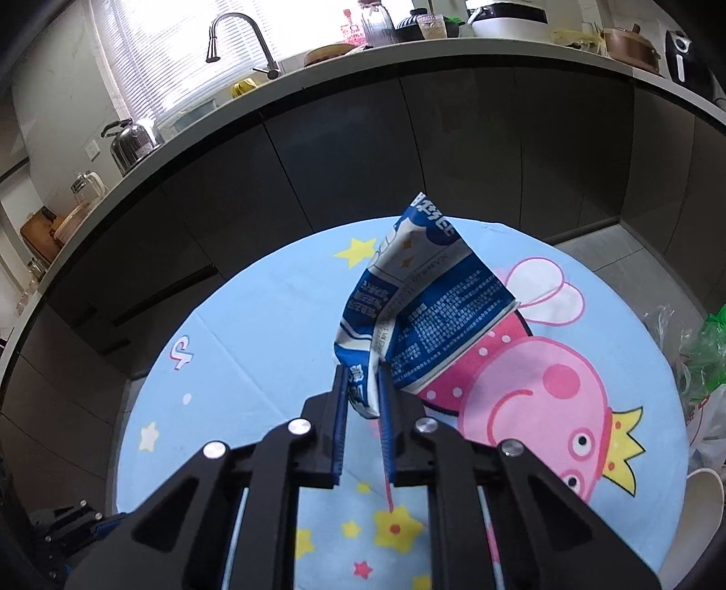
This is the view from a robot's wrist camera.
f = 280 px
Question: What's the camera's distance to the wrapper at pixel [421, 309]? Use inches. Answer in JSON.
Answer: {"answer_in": 5.3}

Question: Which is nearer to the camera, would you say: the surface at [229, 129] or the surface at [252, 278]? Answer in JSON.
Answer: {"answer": "surface at [252, 278]"}

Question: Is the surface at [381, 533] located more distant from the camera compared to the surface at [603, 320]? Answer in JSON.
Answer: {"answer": false}

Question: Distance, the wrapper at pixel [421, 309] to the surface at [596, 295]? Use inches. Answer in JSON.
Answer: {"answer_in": 7.0}

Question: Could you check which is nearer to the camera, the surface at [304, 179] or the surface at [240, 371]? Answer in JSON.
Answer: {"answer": "surface at [240, 371]"}

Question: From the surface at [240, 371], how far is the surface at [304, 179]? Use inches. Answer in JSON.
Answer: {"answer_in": 22.0}

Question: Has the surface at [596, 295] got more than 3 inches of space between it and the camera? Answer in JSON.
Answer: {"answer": true}

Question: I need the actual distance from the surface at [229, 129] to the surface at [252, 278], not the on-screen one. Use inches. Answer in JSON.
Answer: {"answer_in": 18.1}

